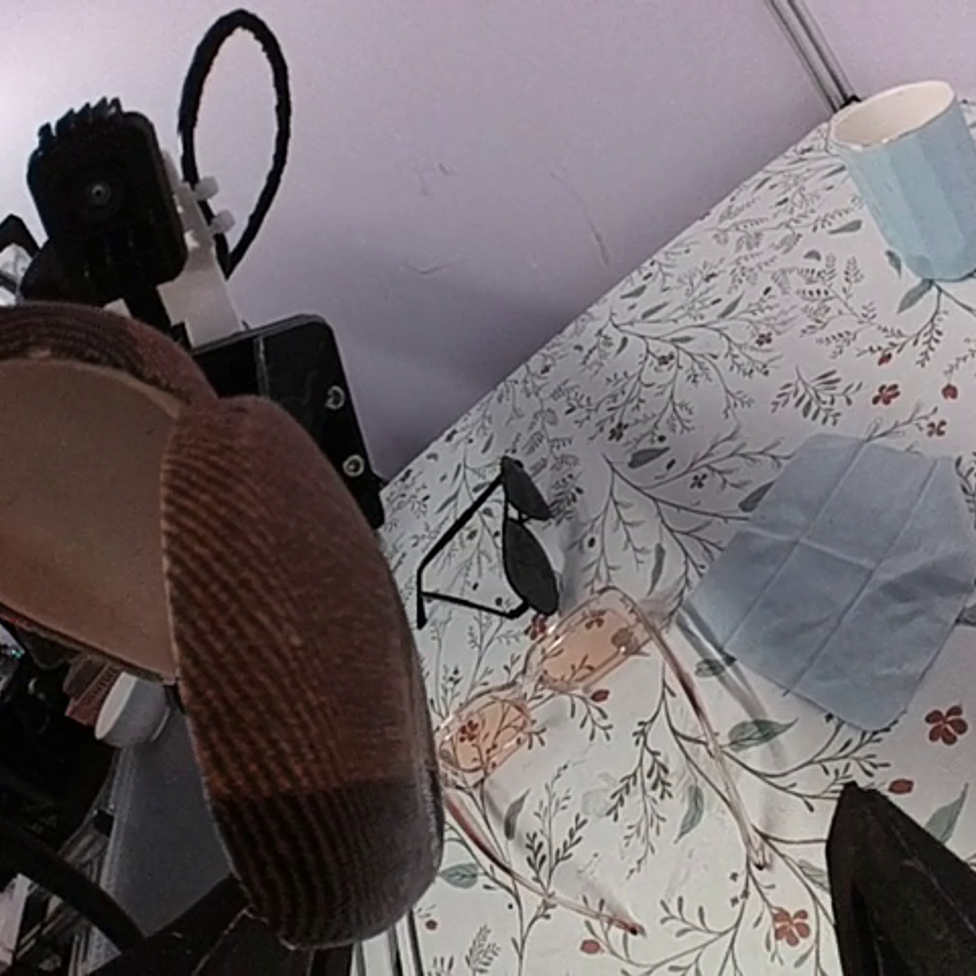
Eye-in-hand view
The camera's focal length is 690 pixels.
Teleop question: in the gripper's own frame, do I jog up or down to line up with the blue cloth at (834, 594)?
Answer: In the end effector's frame, pointing straight at the blue cloth at (834, 594) requires the gripper to move down.
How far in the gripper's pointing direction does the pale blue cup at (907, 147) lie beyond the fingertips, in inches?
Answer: Along the gripper's pointing direction, the pale blue cup at (907, 147) lies ahead of the fingertips by 11.8 inches.
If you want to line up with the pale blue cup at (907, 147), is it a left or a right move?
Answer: The pale blue cup at (907, 147) lies to the gripper's right.
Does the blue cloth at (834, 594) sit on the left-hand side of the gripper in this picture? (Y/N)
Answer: N
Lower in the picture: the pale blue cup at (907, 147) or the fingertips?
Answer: In the picture, the fingertips appear lower than the pale blue cup at (907, 147).
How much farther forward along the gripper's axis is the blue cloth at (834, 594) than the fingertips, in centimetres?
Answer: The approach-axis offset between the TCP and the blue cloth at (834, 594) is 19.0 centimetres.
